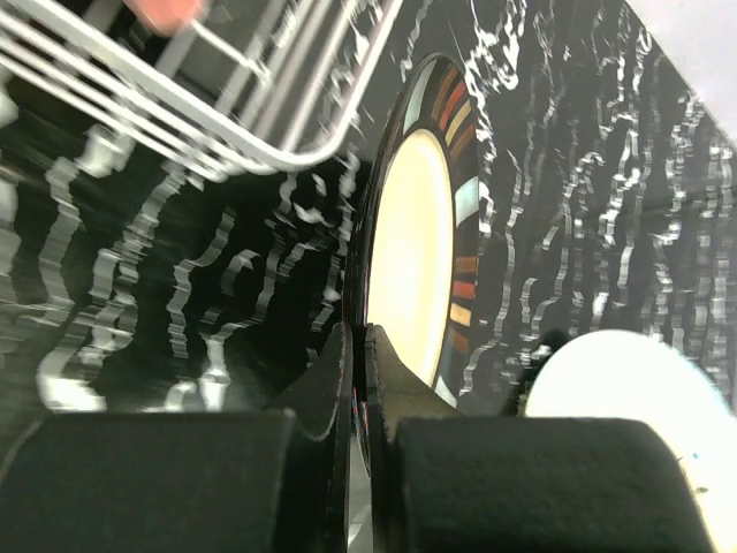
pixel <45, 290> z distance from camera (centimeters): 19.6
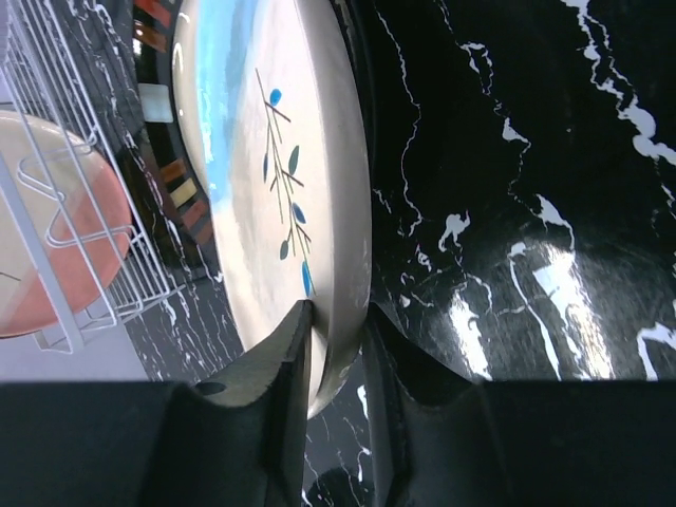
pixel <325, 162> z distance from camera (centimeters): 10.5
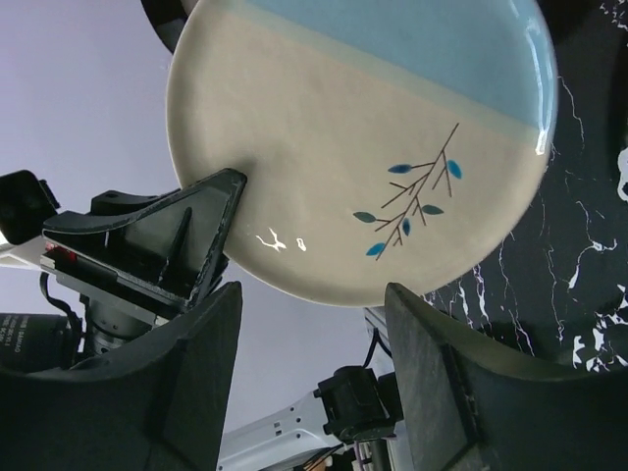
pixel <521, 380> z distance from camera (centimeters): 5.1
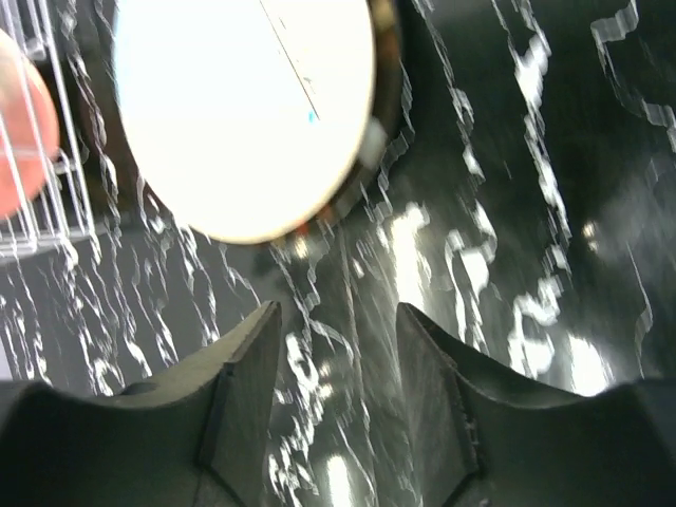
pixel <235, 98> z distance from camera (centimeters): 27.1
